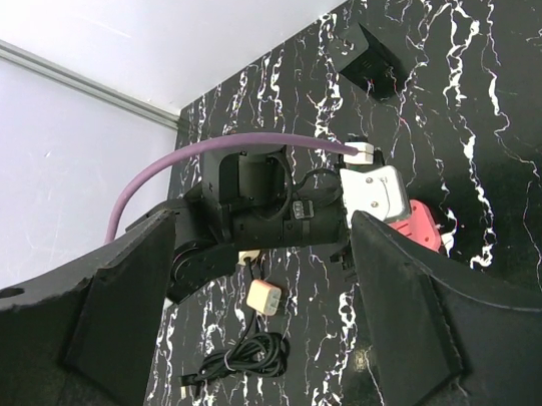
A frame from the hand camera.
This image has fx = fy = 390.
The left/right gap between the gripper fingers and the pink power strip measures 17.9 cm right.
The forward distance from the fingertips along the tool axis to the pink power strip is 15.8 cm.
